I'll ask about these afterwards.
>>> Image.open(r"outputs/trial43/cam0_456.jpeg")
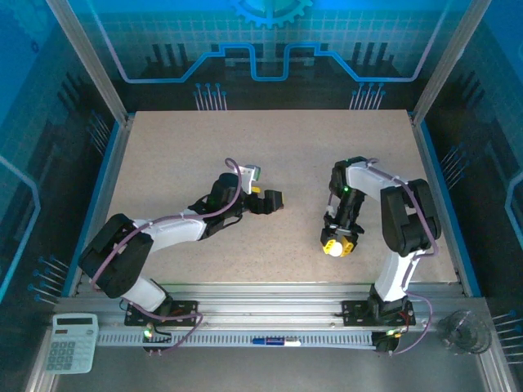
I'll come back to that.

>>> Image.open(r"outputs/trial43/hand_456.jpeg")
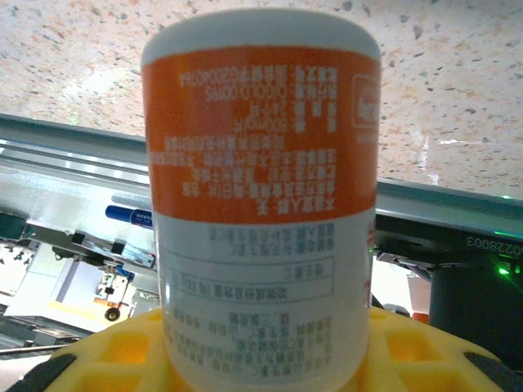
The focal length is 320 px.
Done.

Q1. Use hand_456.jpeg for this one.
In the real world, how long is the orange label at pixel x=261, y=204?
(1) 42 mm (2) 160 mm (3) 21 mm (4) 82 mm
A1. 1

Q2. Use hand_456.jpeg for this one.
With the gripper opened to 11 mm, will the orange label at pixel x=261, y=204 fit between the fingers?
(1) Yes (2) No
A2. 2

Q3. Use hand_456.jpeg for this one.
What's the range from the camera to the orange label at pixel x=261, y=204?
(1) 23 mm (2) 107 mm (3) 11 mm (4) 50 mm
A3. 4

